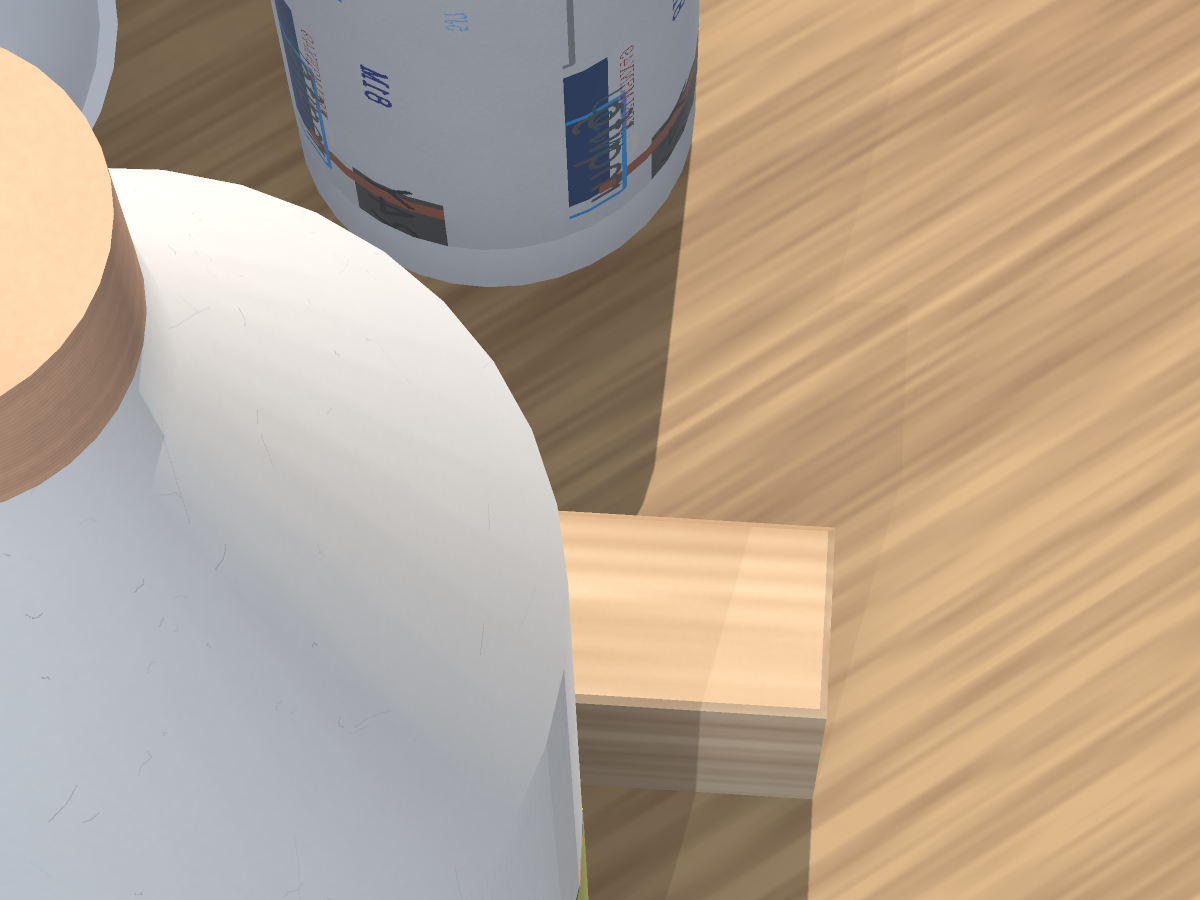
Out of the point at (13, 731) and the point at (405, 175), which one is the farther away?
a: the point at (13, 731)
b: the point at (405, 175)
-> b
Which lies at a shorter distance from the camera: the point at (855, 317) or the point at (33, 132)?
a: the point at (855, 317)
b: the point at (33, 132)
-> b
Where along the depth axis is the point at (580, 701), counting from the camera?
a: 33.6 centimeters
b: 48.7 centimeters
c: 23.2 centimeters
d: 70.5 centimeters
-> b
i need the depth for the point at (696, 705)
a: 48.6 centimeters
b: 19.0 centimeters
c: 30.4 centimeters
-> a
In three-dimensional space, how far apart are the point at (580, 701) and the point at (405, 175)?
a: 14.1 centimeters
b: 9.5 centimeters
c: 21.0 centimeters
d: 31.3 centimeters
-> b
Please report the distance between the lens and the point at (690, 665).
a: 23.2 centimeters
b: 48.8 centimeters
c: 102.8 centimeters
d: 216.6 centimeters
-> b
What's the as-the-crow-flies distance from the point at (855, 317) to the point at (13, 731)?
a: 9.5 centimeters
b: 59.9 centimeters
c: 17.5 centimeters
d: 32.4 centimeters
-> d
